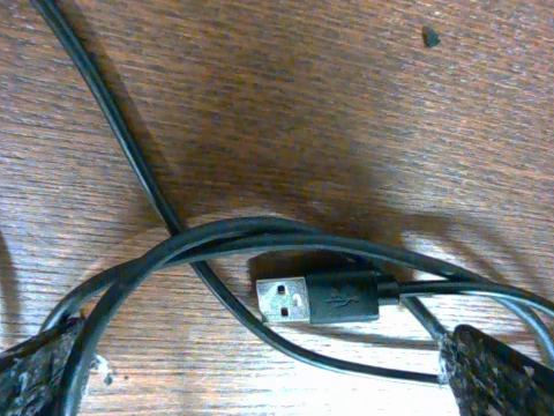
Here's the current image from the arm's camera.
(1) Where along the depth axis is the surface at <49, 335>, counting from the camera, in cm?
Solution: 7.9 cm.
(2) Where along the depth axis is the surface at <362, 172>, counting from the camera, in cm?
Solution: 9.3 cm.
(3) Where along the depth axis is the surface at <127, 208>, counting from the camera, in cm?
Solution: 8.9 cm.
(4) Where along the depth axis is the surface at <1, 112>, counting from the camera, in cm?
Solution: 7.9 cm.
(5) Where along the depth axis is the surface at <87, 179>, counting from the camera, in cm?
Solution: 8.6 cm.
